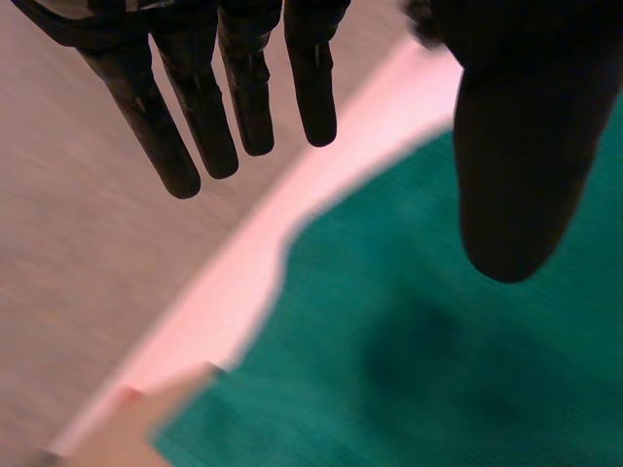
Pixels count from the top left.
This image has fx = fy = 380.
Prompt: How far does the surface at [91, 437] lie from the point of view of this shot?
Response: 0.404m.

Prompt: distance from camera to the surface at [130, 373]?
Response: 0.626m.

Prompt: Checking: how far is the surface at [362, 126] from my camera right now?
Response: 0.661m.

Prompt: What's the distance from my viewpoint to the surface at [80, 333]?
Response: 0.644m.

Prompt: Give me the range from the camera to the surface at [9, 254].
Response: 0.591m.

